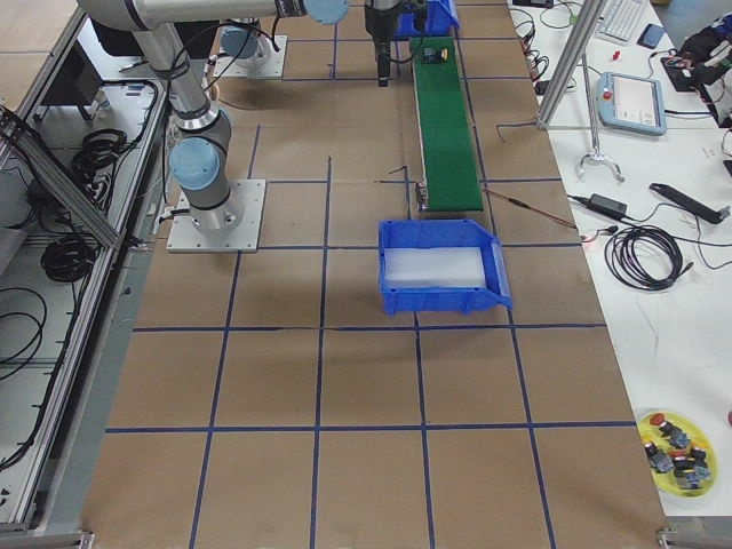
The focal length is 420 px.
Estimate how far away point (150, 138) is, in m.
2.30
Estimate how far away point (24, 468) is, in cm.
150.5
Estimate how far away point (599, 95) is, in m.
1.54
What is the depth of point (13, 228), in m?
1.97
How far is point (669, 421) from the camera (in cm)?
99.1
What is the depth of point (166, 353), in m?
1.03
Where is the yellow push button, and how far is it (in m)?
(430, 56), 1.461 m
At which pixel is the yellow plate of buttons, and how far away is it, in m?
(677, 452), 0.951 m
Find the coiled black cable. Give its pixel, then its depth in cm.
(665, 272), 121.3 cm
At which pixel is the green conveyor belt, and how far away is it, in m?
(446, 142), 1.288 m
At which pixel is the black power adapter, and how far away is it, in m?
(597, 204), 1.324 m
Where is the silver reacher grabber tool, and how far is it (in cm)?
(597, 156), 143.3 cm
